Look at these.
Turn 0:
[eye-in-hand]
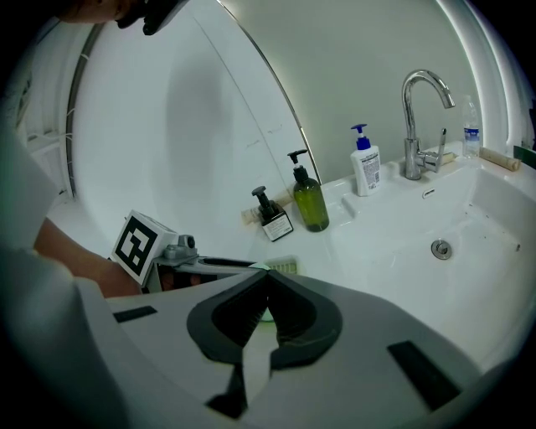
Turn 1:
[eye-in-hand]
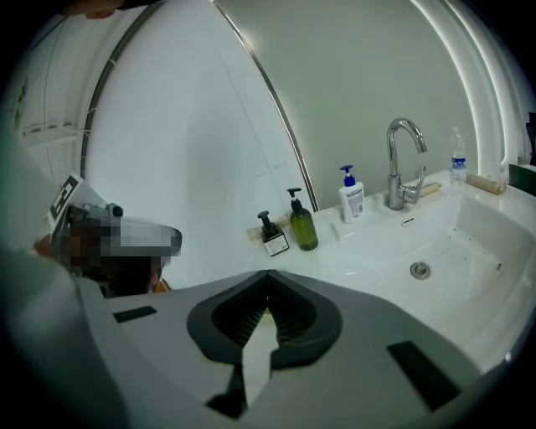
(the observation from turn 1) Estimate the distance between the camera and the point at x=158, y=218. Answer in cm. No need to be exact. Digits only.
60
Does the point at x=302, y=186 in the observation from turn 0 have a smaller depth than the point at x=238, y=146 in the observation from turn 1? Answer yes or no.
yes
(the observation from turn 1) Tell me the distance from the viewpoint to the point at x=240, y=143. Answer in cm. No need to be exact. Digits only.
39
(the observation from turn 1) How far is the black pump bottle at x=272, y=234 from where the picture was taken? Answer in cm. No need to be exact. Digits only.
37
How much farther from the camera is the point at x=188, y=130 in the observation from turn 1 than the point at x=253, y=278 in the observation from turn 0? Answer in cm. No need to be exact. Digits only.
31
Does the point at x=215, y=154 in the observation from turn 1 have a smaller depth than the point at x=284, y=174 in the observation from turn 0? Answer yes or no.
no
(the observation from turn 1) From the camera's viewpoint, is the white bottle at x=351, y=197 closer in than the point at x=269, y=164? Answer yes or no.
yes
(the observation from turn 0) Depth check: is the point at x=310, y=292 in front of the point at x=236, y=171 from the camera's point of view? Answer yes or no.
yes
